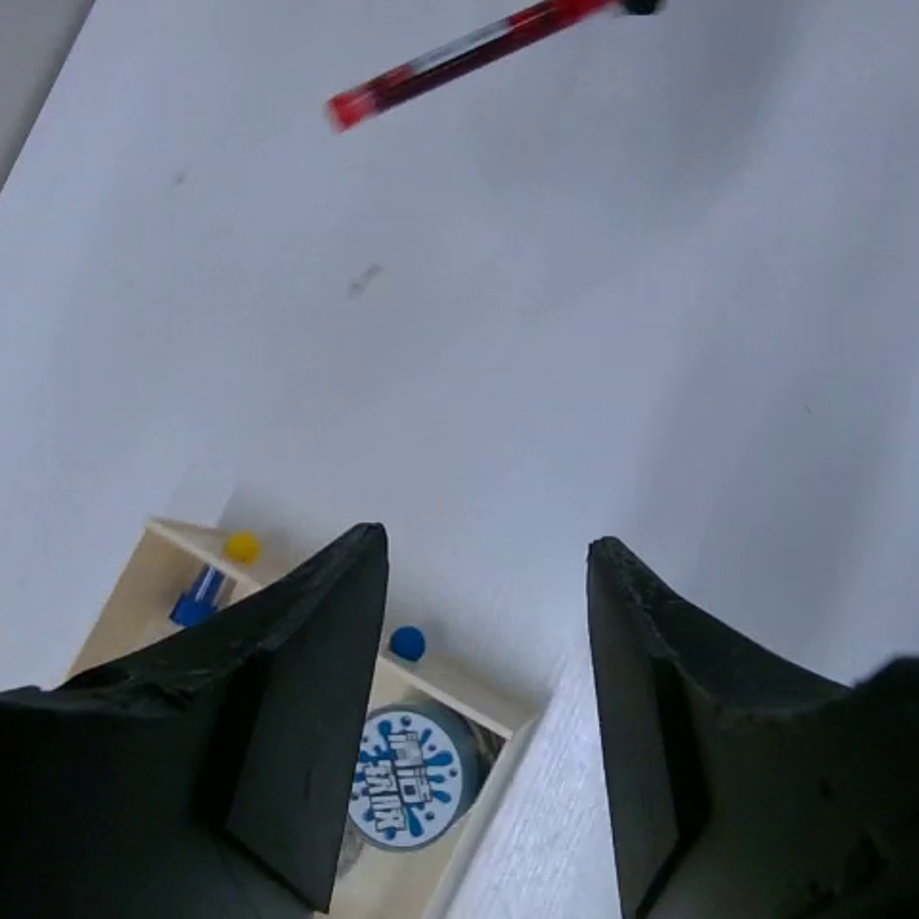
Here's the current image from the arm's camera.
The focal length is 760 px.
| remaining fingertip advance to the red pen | 6.7 inches |
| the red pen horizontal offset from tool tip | Right: 0.4 inches |
